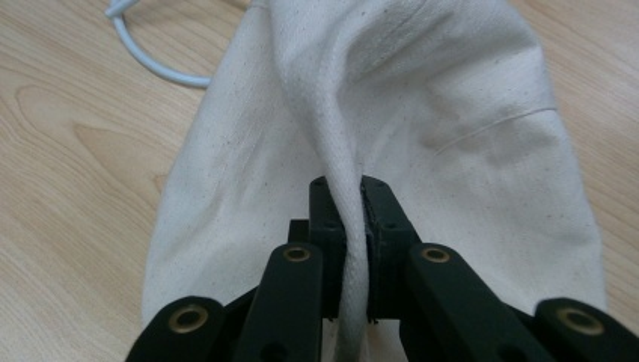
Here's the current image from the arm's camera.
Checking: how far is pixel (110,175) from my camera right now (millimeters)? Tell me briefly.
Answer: Depth: 171 millimetres.
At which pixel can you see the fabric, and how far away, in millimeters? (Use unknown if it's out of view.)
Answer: (348,219), 81 millimetres
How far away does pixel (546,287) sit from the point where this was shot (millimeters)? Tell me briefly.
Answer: That's 134 millimetres.
